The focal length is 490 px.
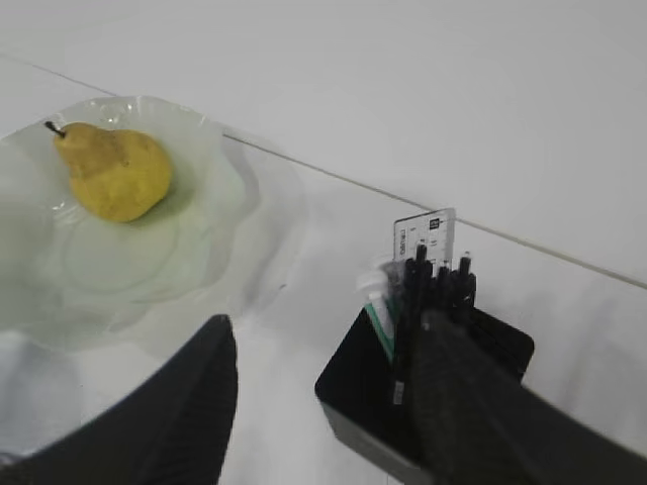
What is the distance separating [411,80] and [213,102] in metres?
0.186

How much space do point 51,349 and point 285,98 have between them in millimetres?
281

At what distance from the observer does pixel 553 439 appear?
0.069m

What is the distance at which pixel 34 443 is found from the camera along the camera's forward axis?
32.1 centimetres

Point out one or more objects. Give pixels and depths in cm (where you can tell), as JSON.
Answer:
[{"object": "green-and-white handled knife", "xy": [378, 303], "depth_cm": 21.7}, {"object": "clear ruler", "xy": [422, 236]}]

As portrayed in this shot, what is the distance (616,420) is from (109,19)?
0.607 meters

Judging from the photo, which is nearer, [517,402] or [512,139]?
[517,402]

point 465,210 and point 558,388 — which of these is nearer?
point 558,388

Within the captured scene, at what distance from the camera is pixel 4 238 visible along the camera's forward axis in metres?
0.380

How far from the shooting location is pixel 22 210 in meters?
0.396

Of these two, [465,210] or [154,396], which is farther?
[465,210]

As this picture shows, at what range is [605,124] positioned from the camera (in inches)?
15.69

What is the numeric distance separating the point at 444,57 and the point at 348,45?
9.4 centimetres

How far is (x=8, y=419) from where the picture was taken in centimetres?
33.1

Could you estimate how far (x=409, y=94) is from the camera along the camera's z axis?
0.445 m

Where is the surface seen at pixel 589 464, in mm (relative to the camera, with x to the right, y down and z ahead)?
(33, 30, 62)

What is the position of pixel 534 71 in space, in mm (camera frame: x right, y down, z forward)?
(184, -134, 440)

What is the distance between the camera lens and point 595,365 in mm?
303
